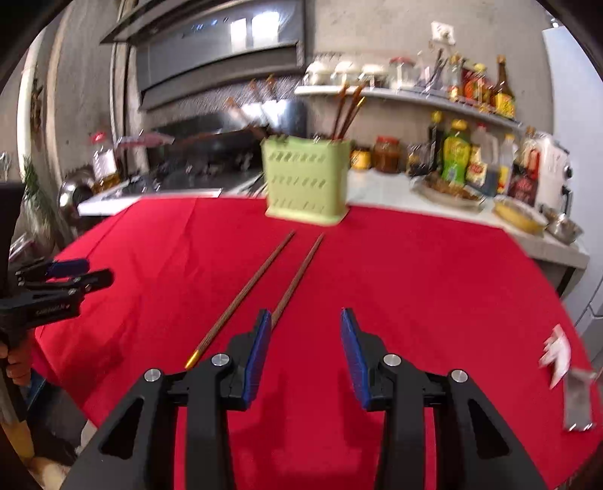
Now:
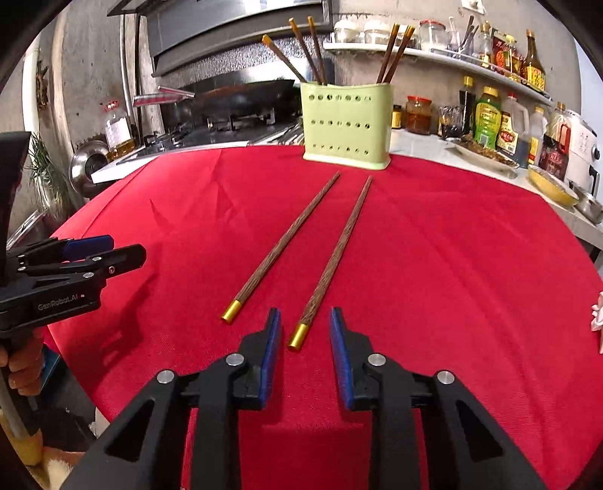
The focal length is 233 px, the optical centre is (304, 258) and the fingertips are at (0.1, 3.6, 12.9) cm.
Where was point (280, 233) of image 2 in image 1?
[235, 292]
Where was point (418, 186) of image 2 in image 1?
[370, 237]
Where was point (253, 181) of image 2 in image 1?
[220, 235]
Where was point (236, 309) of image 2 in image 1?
[198, 356]
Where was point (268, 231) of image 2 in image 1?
[226, 289]
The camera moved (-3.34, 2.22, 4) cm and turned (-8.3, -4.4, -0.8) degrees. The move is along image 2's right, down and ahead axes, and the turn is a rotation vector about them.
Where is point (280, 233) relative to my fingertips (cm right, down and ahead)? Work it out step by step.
Match in image 1: (235, 292)
Lens distortion: too large to triangulate
Depth by eye ≈ 20.5 cm
Right of the camera = (x − centre x) × depth / focal length = (280 − 304) × 20.5 / 233 = -2.1 cm
Down from the camera = (y − centre y) × depth / focal length = (233 − 258) × 20.5 / 233 = -2.2 cm
From the fingertips = (right, down, depth) − fingertips = (-2.1, -2.2, 20.5) − (0.1, 3.6, 12.9) = (-2.2, -5.8, 7.6) cm
Between the fingers? no
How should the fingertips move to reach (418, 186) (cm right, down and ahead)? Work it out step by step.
Match in image 1: (370, 237)
Lens distortion: too large to triangulate
Depth by eye ≈ 27.7 cm
Right of the camera ≈ 15.4 cm
Down from the camera ≈ -9.7 cm
From the fingertips = (right, down, depth) − fingertips = (15.4, -9.7, 27.7) − (0.1, 3.6, 12.9) = (15.3, -13.3, 14.8) cm
Between the fingers? no
